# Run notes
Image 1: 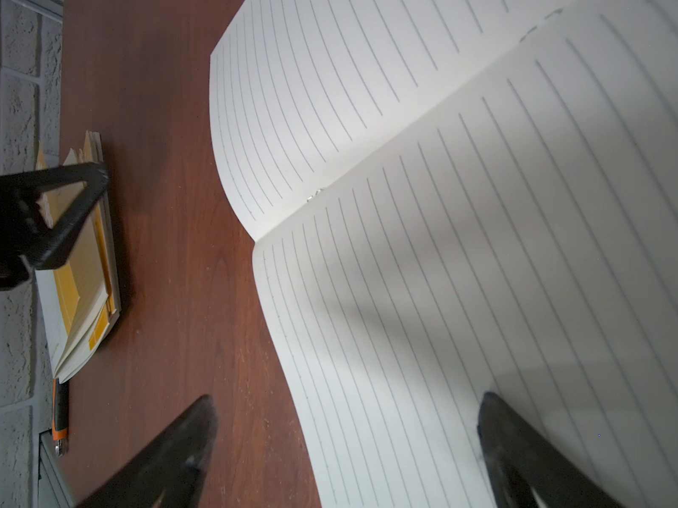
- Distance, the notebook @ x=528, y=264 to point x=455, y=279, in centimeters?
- Best guess: 2.2 centimetres.
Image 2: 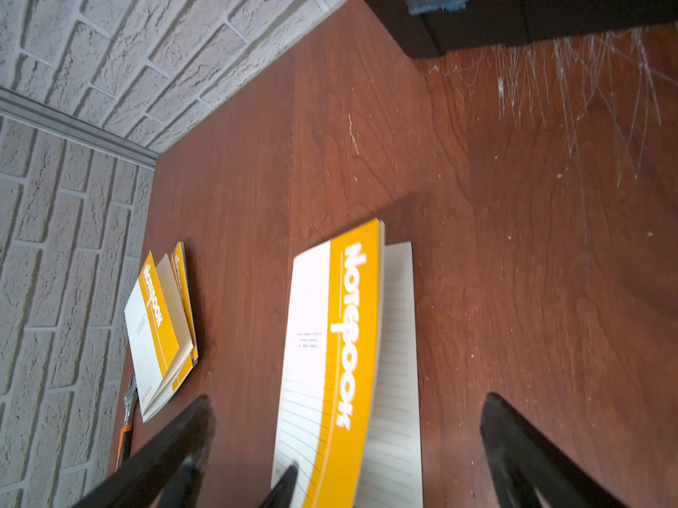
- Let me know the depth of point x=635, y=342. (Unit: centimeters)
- Estimated at 14.6 centimetres.
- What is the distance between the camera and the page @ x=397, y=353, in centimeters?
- Maybe 23.0 centimetres.
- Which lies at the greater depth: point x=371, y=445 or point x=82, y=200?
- The farther one is point x=82, y=200.
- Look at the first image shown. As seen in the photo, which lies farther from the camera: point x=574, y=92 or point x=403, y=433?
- point x=403, y=433
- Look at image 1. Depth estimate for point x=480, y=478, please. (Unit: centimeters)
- Depth: 9.5 centimetres.
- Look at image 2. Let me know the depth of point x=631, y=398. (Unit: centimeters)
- 14.4 centimetres from the camera.
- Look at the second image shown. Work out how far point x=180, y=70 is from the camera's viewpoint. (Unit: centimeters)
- 51.2 centimetres or so.
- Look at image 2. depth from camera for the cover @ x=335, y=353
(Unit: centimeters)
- Estimated at 24.3 centimetres.
